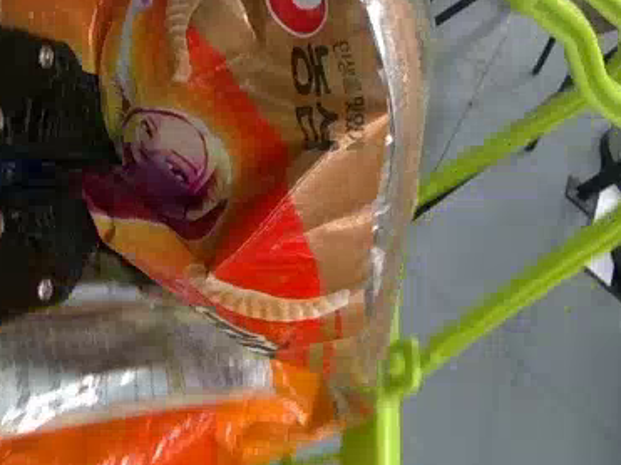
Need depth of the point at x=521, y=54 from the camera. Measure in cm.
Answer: Approx. 215.9 centimetres.
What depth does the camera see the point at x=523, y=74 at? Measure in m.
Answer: Approx. 2.108 metres.
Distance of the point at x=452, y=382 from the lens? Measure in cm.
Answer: Approx. 145.5 centimetres.
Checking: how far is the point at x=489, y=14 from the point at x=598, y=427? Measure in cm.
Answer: Approx. 136.5 centimetres.
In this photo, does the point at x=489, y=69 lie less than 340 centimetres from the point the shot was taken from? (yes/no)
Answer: Yes.
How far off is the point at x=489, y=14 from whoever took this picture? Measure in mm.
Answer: Approx. 2200 millimetres.
